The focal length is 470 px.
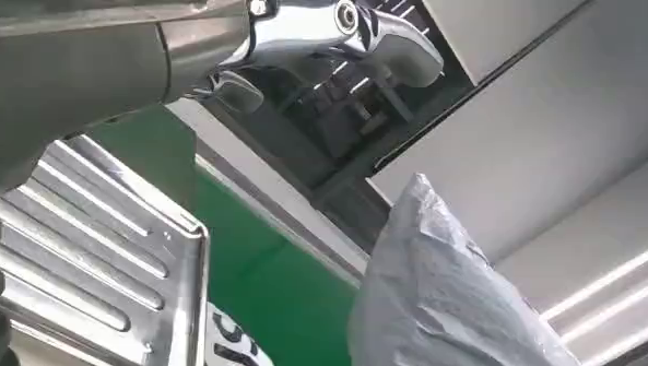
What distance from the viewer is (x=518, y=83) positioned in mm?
2815

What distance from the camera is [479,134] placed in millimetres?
2939

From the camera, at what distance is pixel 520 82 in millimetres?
2811

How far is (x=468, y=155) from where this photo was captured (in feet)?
9.818

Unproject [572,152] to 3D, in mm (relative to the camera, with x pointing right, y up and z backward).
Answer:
(1599, 197, -3024)

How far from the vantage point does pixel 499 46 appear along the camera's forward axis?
2706mm

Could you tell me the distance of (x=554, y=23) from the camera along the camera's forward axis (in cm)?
267.2

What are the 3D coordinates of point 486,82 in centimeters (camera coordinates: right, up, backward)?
(96.3, 59.5, -279.1)

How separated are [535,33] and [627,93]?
74.4cm

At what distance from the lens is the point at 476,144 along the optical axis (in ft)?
9.734

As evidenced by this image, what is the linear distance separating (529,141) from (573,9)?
79.3 cm

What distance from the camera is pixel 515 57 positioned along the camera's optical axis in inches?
107.81
